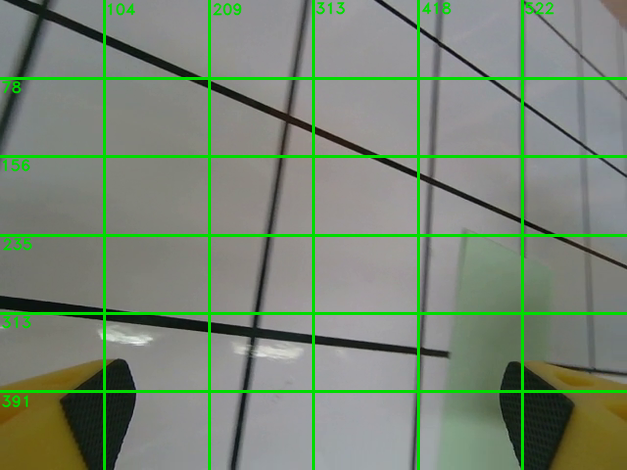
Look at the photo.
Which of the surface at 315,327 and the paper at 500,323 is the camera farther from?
paper at 500,323
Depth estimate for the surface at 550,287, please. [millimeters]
291
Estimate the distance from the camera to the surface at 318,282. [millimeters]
182
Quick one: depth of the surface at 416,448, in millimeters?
201
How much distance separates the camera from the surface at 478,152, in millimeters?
265
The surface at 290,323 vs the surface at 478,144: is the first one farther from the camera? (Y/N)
N
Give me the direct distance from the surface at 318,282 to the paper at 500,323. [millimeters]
143
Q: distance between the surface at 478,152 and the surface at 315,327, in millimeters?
174
